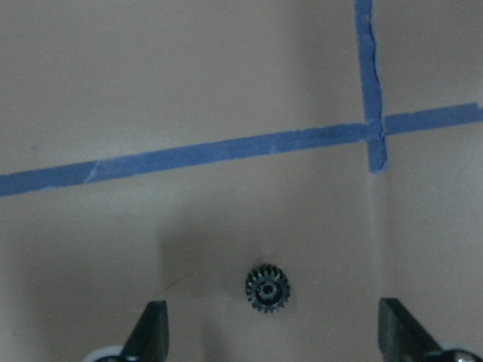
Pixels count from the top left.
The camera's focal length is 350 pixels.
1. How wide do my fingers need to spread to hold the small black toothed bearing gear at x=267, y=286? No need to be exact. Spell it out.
two centimetres
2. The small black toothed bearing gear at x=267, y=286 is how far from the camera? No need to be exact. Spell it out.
eighteen centimetres
